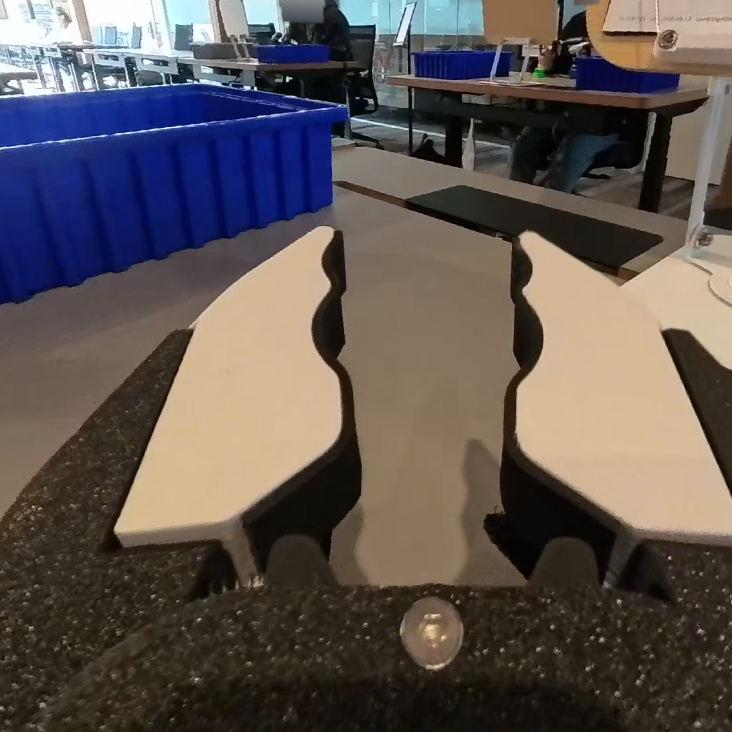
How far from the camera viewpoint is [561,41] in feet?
5.781

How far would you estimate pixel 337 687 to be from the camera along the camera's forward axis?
5.1 cm

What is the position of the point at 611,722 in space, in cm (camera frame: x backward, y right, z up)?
(-4.7, 2.1, -2.9)

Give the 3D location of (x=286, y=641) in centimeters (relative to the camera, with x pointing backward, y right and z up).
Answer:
(-5.5, -0.6, -2.4)

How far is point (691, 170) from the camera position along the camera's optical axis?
3.222m

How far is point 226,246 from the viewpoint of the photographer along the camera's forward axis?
0.455 meters

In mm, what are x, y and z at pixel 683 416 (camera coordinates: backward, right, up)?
(-72, 46, -7)

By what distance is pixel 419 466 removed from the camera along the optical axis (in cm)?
23.3

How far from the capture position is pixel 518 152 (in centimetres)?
207.0

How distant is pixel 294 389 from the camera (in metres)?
0.083

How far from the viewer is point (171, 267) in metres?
0.424

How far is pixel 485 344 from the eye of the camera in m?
0.306
